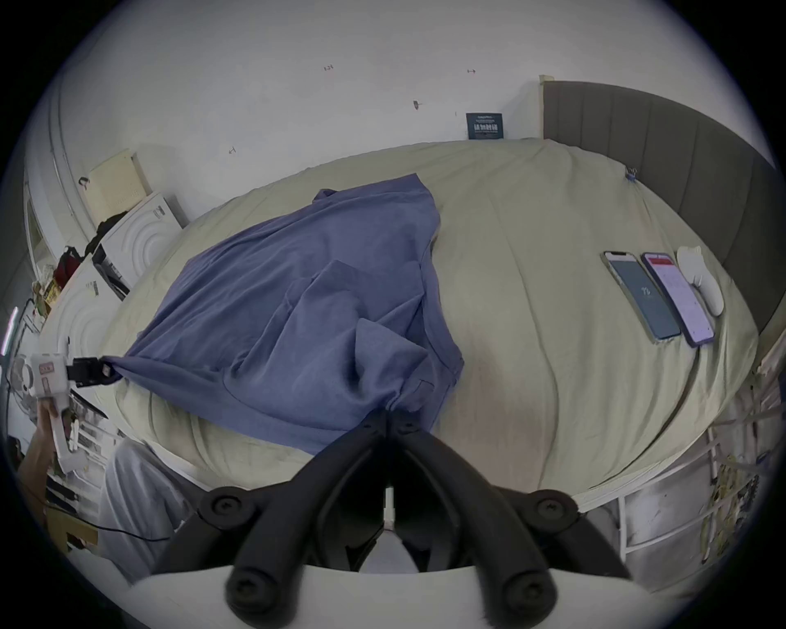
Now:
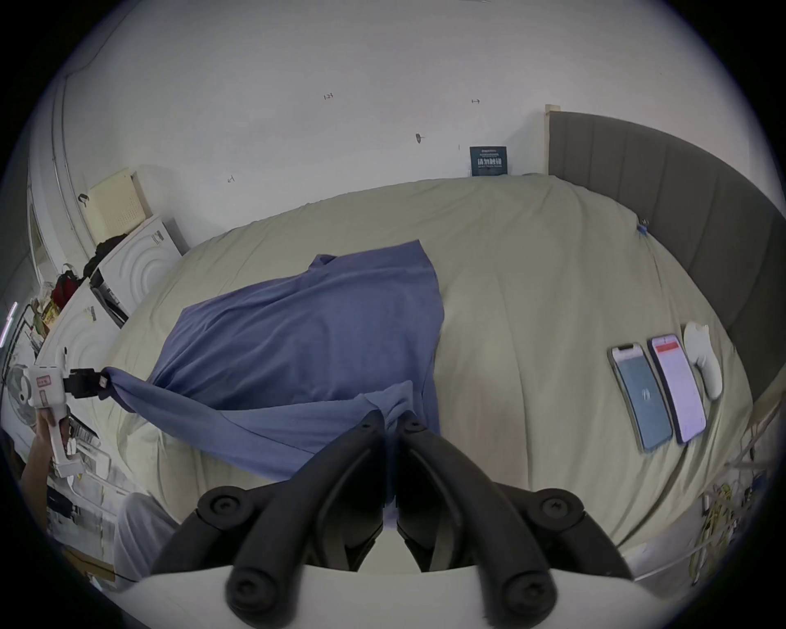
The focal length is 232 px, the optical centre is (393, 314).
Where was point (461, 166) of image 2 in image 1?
[458, 131]
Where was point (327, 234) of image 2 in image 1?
[328, 184]
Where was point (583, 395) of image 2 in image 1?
[584, 284]
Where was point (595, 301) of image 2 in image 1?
[585, 219]
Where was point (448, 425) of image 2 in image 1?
[448, 302]
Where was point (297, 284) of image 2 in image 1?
[300, 214]
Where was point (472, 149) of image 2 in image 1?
[468, 115]
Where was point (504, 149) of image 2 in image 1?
[499, 115]
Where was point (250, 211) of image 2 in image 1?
[251, 180]
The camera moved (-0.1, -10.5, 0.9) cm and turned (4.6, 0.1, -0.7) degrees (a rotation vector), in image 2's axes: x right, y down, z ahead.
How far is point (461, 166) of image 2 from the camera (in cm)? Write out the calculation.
Same point in image 1: (458, 131)
Lens distortion: too large to triangulate
Depth by eye: about 88.9 cm
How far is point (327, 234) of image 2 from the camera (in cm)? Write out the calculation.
Same point in image 1: (328, 184)
Lens distortion: too large to triangulate
Depth by eye: about 59.3 cm
